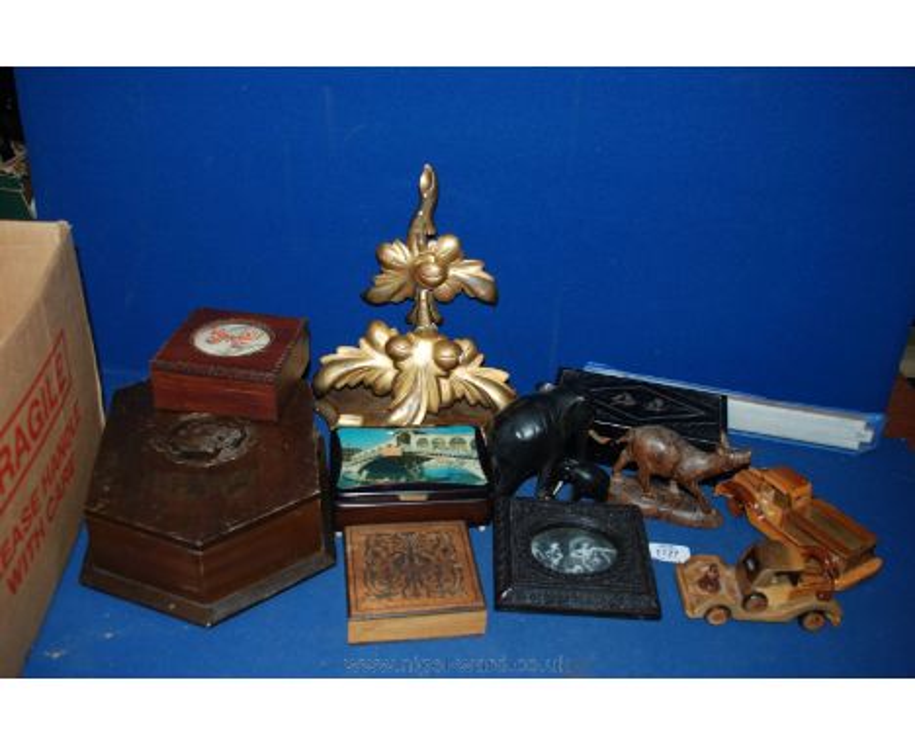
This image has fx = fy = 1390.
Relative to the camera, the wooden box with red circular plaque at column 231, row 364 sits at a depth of 1.46 metres.
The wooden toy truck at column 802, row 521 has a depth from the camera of 1.52 metres.
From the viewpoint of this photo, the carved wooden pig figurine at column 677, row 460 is 1.53 metres away.
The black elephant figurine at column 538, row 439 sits 1.51 metres from the camera.
